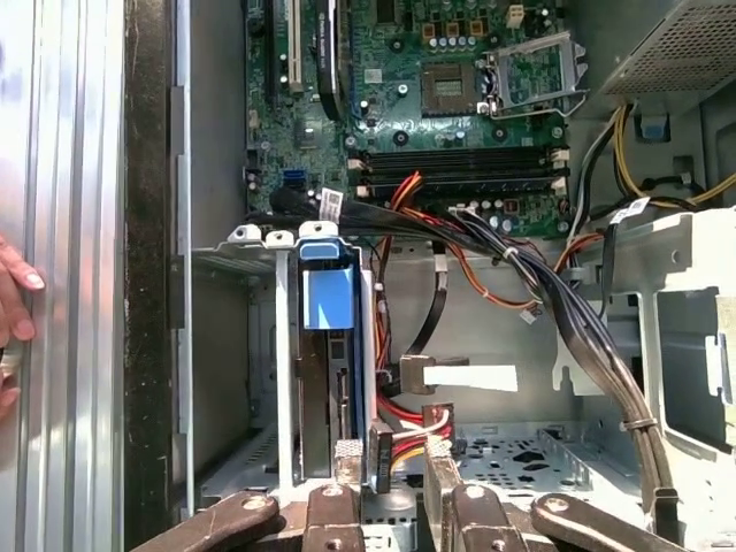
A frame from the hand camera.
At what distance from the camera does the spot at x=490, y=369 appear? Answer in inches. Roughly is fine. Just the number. 6
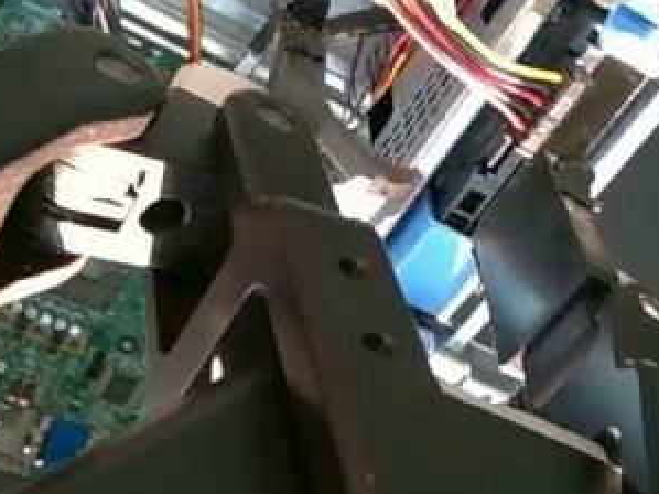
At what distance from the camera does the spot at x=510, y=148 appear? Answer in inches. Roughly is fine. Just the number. 9
